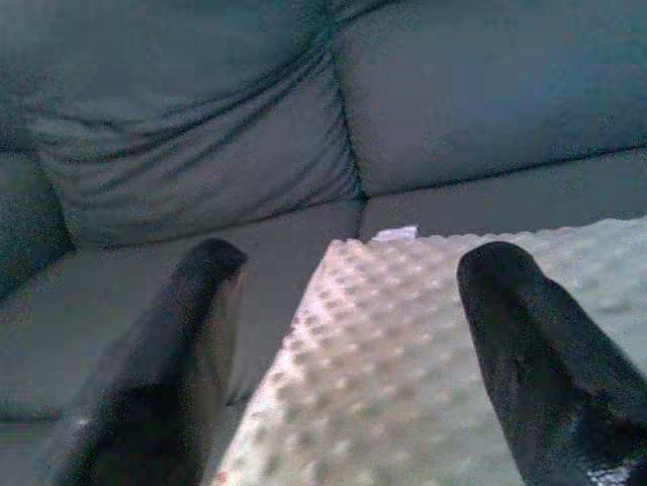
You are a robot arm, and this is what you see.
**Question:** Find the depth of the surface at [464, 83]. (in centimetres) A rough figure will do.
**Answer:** Roughly 49 centimetres from the viewpoint.

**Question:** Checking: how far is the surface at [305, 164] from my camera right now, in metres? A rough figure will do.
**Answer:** 0.56 metres or so.

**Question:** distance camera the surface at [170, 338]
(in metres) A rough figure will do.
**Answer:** Roughly 0.06 metres.

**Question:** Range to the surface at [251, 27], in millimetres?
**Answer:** It's about 523 millimetres away.

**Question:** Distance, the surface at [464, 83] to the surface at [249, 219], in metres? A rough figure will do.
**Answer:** Around 0.33 metres, point to point.

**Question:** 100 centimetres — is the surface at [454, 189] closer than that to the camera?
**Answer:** Yes.

